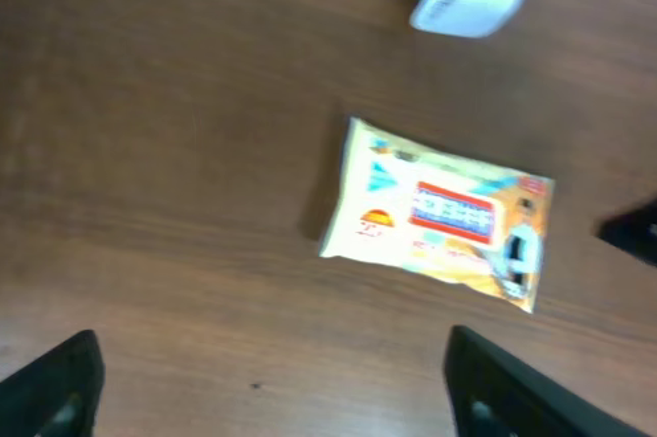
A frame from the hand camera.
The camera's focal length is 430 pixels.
The side of the gripper that the package is on is the right.
Along the gripper's pointing direction, the package lies ahead of the fingertips by 11.1 inches.
